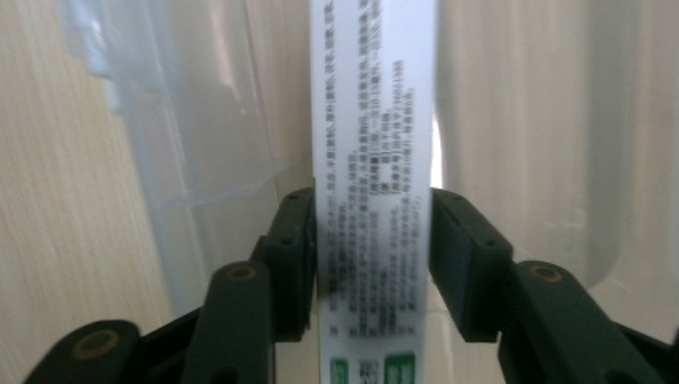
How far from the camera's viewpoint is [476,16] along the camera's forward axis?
157 millimetres

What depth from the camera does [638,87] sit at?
166mm

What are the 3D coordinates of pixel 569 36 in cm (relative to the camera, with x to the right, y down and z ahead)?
(10.7, -7.2, 16.0)

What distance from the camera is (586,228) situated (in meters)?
0.182

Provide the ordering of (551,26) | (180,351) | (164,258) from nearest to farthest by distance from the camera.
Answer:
(180,351) → (551,26) → (164,258)

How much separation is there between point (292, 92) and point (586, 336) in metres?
0.143

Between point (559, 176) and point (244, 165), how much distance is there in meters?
0.158

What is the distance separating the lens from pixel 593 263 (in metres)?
0.187

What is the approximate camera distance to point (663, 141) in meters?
0.172

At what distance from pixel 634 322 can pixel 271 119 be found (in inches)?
9.02

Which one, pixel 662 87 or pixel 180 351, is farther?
pixel 662 87

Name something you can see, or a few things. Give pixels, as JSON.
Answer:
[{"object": "white box", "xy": [373, 160]}]

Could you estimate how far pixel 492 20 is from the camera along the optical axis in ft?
0.518

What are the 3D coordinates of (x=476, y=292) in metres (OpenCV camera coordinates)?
(0.029, 0.021, 0.073)

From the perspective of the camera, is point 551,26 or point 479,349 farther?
point 479,349

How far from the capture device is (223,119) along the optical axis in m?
0.165

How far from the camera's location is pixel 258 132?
0.167 metres

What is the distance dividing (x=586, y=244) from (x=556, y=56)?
0.099 meters
